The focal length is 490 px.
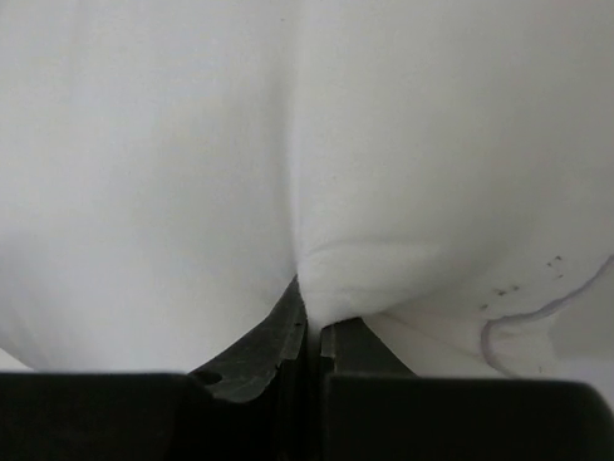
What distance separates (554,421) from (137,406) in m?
0.03

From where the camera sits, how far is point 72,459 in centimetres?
3.1

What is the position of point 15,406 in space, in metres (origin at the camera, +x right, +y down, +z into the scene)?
(-0.019, 0.012, 0.034)

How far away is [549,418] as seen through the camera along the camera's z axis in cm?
3.1

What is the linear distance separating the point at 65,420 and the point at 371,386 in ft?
0.07

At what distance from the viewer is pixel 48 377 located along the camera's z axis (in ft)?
0.11

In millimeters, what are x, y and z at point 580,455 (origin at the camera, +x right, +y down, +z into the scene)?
(17, 14, 29)

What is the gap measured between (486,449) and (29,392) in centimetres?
3.1

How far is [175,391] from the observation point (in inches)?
1.36

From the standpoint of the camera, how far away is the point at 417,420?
0.03 meters

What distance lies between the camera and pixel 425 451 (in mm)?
30

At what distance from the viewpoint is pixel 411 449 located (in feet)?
0.10

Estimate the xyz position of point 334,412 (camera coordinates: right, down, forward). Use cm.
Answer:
(0.2, 1.2, 3.2)

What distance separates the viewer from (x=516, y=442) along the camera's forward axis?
30mm

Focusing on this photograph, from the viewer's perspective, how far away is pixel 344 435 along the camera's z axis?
3.2cm
